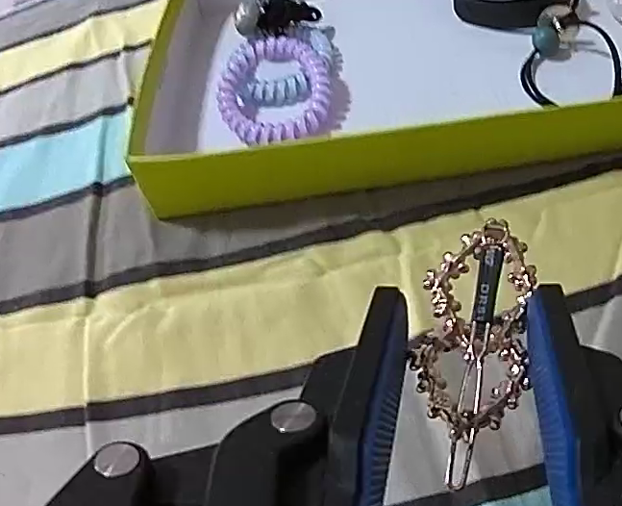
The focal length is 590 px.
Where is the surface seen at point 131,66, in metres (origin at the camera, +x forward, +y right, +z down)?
(0.306, -0.103, -0.096)

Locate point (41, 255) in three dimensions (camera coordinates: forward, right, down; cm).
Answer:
(24.3, -12.0, 0.5)

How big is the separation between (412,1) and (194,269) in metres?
0.184

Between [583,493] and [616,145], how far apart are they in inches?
7.23

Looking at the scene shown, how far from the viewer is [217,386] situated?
0.197 meters

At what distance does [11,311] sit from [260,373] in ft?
0.383

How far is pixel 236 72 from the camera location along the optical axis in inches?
10.10

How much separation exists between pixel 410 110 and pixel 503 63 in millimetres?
53

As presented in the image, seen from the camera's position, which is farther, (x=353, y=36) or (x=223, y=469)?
(x=353, y=36)

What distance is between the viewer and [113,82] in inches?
11.87

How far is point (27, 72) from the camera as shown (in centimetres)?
33.0

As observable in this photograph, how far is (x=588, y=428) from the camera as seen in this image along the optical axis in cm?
7.5

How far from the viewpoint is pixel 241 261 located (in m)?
0.222

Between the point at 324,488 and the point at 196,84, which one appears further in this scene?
the point at 196,84

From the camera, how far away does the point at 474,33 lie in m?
0.270

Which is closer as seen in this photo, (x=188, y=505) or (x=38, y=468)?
(x=188, y=505)

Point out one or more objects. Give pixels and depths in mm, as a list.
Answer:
- black clip (275, 12): 269 mm
- striped cloth (88, 308): 223 mm
- gold beaded hair clip (476, 335): 121 mm
- lime-green tray (473, 145): 207 mm
- bead (547, 37): 243 mm

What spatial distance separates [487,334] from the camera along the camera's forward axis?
0.394 ft
